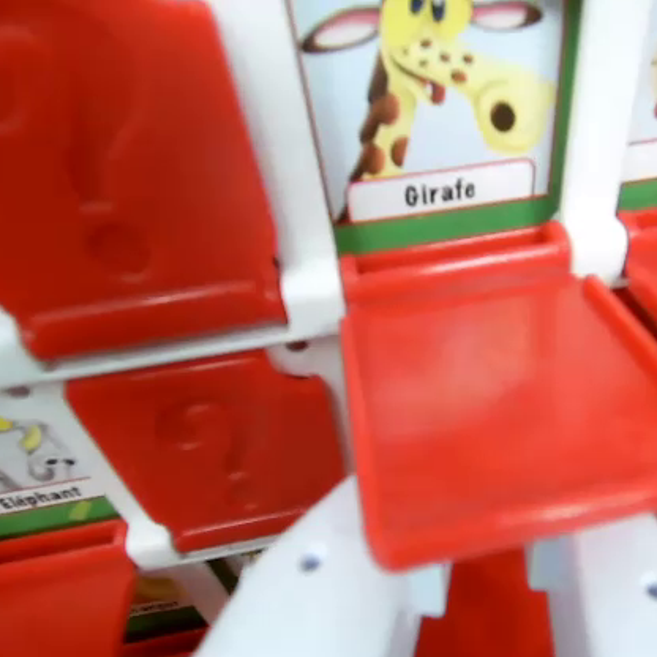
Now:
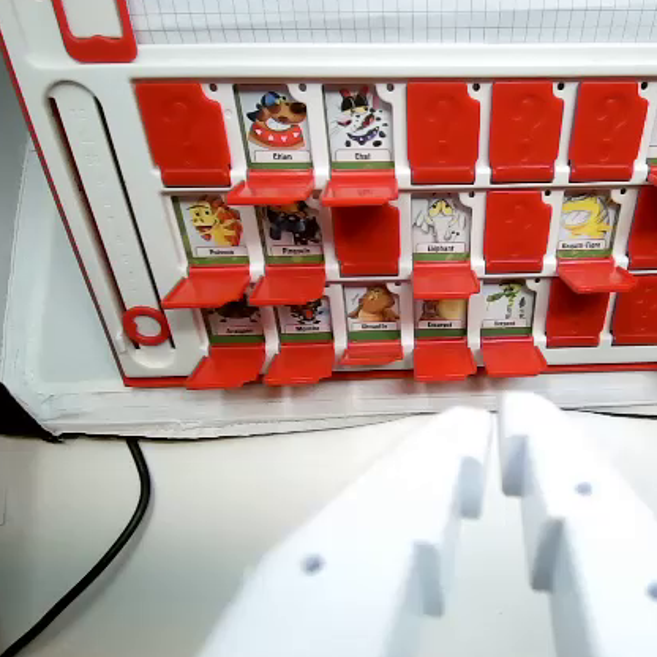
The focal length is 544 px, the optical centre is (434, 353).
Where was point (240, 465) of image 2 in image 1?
out of view
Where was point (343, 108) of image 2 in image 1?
out of view
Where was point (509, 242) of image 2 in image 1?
[215, 485]
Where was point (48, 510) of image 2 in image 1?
out of view
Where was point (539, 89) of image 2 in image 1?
out of view
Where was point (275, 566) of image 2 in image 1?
on the gripper
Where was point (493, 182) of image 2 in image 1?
[48, 361]
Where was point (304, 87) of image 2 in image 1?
out of view
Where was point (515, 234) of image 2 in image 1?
[226, 465]
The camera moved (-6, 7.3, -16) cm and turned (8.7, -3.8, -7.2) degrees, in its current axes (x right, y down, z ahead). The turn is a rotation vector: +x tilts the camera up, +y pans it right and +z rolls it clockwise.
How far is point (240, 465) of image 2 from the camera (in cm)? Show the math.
In image 1: out of view, so can't triangulate
Depth ≈ 27.9 cm
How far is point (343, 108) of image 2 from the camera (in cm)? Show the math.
In image 1: out of view, so can't triangulate
Depth ≈ 20.7 cm
